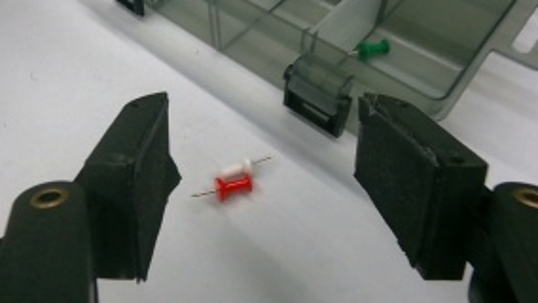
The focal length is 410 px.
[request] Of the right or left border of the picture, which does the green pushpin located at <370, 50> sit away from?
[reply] left
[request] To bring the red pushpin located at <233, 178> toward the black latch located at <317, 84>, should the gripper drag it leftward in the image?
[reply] no
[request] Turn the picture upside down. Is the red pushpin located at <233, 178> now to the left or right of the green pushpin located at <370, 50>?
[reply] right
